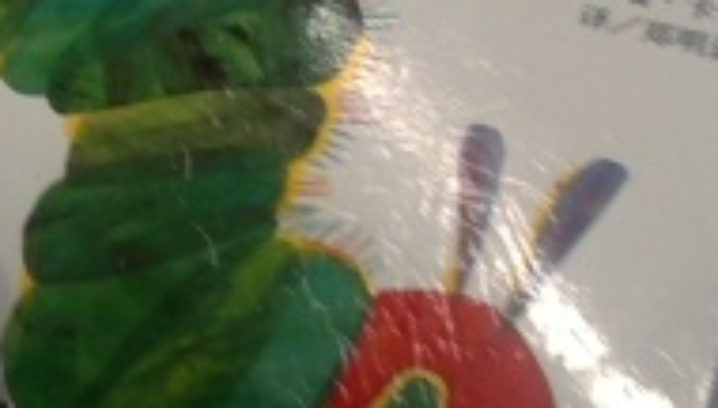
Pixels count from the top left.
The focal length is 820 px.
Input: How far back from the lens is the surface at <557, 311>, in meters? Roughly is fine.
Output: 0.09m.
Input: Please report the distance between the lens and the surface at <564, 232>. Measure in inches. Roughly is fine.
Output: 4in.
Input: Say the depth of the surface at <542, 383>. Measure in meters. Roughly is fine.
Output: 0.09m.
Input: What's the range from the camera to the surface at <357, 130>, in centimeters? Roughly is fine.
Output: 11cm.
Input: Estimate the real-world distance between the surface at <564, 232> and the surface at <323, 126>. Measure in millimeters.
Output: 33mm.
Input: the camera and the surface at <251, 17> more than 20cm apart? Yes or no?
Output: No.
